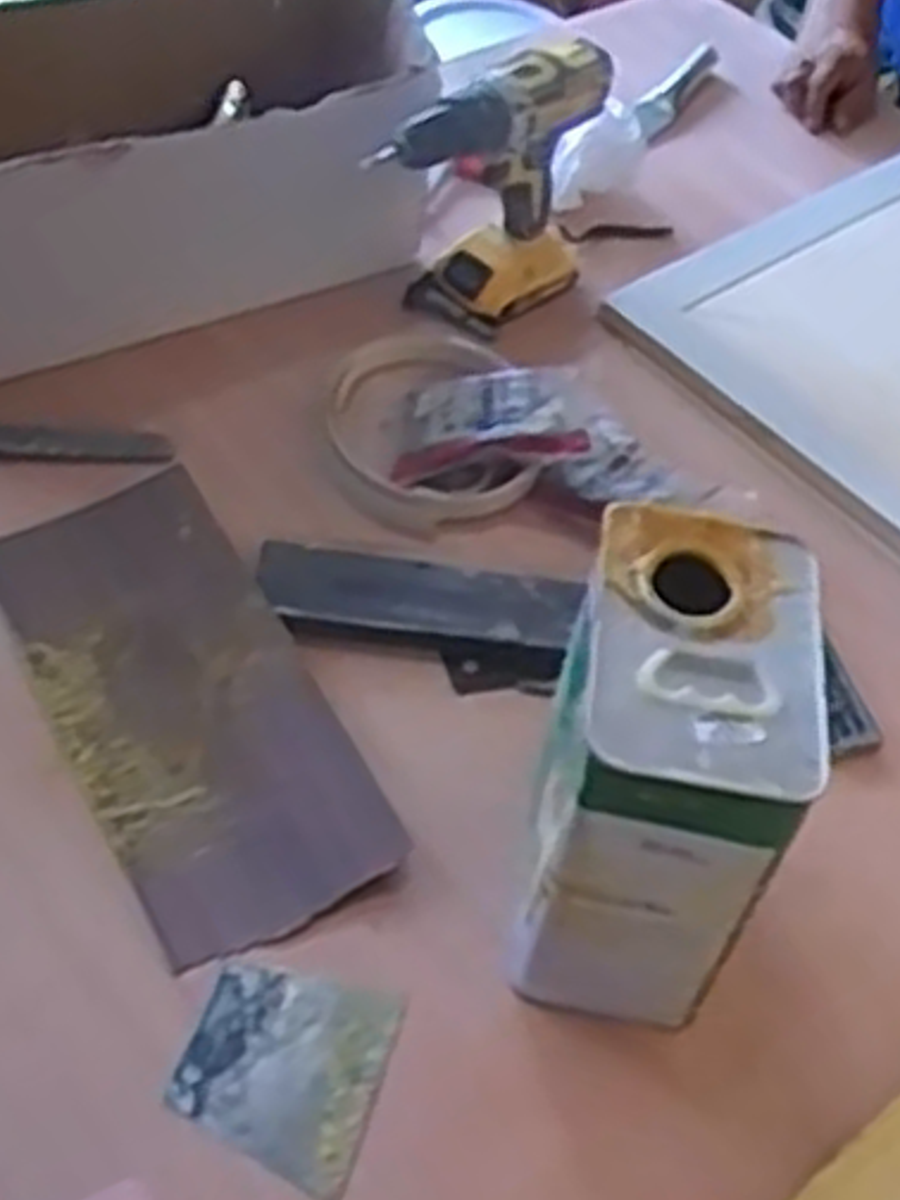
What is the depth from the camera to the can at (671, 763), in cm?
76.7
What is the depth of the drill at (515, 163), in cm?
112.4
